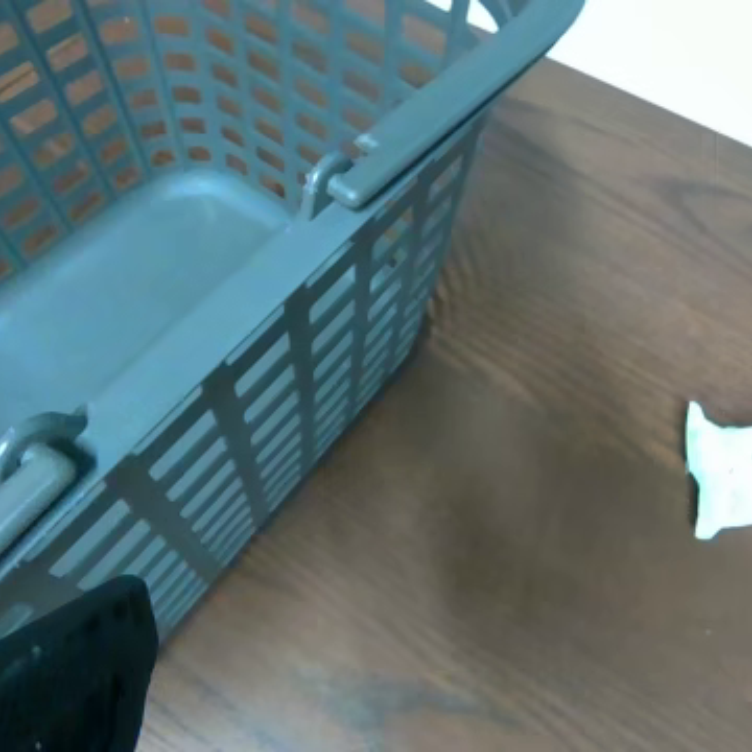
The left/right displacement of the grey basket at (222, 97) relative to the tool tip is 6 inches to the left.
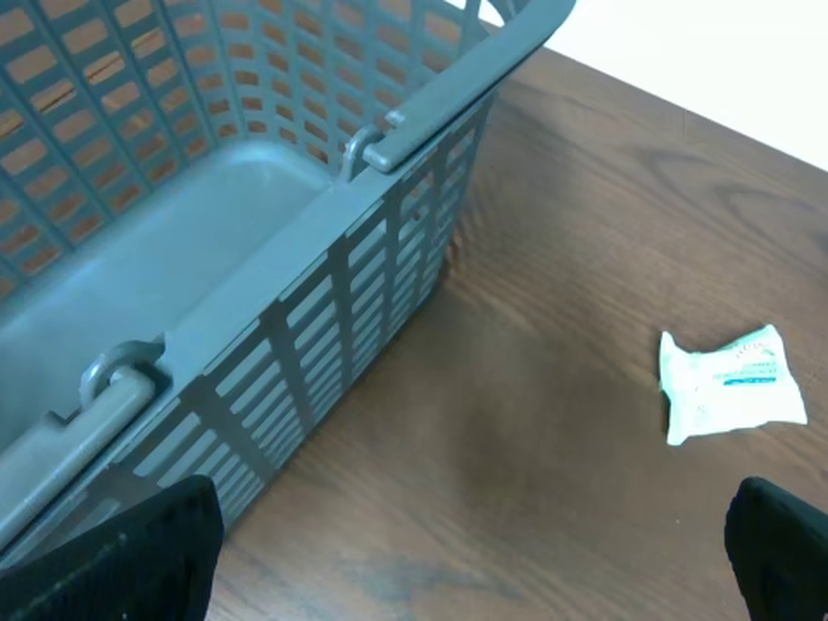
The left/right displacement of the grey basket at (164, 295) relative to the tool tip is 9 inches to the left.
